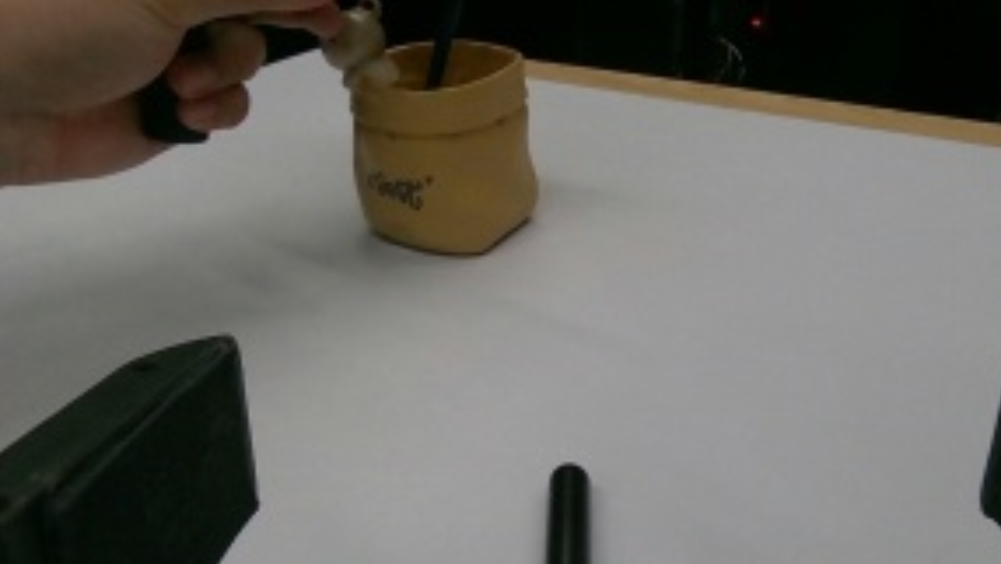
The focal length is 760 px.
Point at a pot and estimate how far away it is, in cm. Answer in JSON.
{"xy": [442, 152], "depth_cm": 31.4}
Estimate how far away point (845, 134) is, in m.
0.428
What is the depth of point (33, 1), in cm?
23.5
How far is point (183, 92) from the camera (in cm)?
28.2
